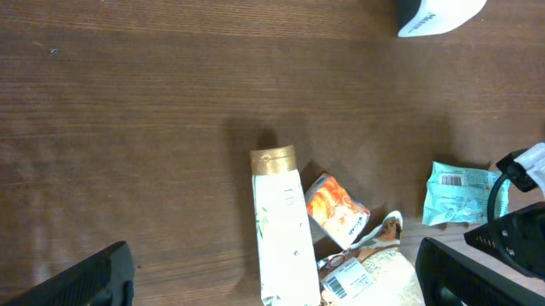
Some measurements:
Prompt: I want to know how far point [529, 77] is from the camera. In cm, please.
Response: approximately 42 cm

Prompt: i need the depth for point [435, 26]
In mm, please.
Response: approximately 343 mm

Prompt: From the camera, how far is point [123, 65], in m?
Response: approximately 0.30 m

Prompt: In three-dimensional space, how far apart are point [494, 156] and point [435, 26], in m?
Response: approximately 0.21 m

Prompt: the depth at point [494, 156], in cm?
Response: approximately 40 cm

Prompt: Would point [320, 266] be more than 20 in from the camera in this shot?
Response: no

